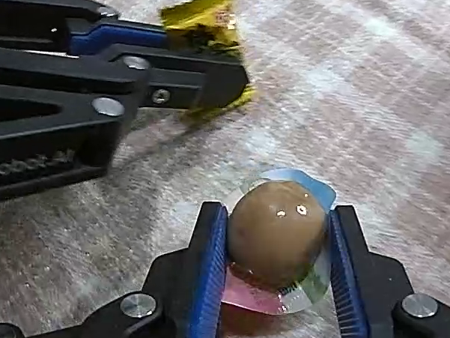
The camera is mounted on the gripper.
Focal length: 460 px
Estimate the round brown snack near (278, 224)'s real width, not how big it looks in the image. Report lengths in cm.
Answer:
2.5 cm
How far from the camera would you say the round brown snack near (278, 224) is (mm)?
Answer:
The camera is 112 mm from the round brown snack near (278, 224).
